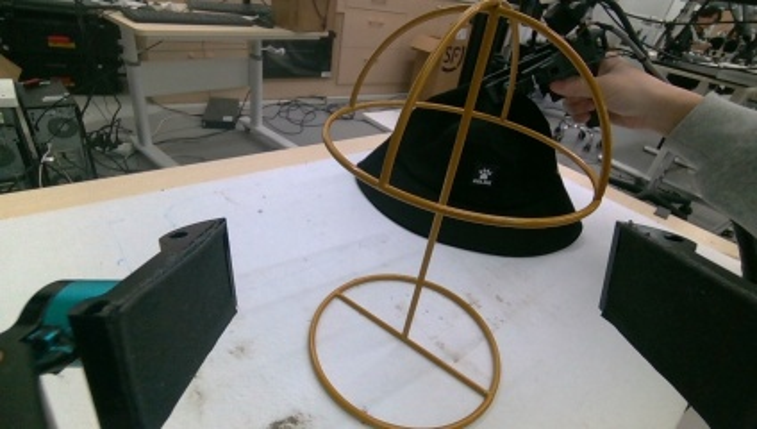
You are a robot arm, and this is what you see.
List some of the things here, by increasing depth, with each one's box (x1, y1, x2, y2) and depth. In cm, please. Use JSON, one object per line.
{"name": "white desk", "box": [0, 147, 686, 429], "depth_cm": 45.0}
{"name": "black computer tower", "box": [0, 107, 37, 193], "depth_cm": 123.8}
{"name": "black computer tower", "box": [16, 80, 96, 186], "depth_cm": 138.5}
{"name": "white desk", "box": [105, 13, 323, 166], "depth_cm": 174.6}
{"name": "black power adapter", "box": [202, 97, 241, 129], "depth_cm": 232.4}
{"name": "black computer tower", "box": [262, 34, 336, 79], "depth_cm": 289.1}

